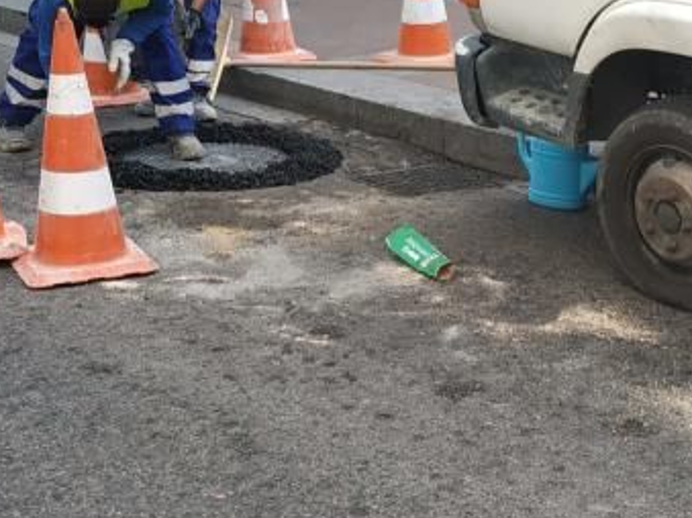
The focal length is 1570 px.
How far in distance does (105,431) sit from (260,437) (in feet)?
1.41

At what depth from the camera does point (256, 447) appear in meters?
4.27

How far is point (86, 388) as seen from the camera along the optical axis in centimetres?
473

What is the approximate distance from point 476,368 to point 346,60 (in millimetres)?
4412

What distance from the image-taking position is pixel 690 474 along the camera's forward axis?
403 cm

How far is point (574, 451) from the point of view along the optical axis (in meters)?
4.19

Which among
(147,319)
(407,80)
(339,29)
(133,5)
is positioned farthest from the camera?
(339,29)

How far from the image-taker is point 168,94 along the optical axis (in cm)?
721

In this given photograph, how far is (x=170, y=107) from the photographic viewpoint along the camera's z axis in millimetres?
7242

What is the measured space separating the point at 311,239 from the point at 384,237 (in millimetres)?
287

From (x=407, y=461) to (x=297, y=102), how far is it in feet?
15.2

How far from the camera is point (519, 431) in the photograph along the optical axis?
434cm

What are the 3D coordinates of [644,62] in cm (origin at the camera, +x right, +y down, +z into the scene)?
(101, -67, 525)

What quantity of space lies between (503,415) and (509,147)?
9.28 ft

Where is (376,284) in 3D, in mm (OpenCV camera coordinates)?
(112, 91, 5651)

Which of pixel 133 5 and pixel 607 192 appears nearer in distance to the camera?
pixel 607 192

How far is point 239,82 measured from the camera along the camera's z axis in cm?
903

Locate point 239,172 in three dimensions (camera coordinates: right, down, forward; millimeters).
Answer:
(-469, -390, 7148)

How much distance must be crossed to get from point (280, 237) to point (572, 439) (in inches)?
88.0

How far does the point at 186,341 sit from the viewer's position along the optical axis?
16.8 feet

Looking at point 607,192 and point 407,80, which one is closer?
point 607,192

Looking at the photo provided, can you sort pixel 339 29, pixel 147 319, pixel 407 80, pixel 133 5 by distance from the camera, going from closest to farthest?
pixel 147 319, pixel 133 5, pixel 407 80, pixel 339 29

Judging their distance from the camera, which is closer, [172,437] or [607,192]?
[172,437]
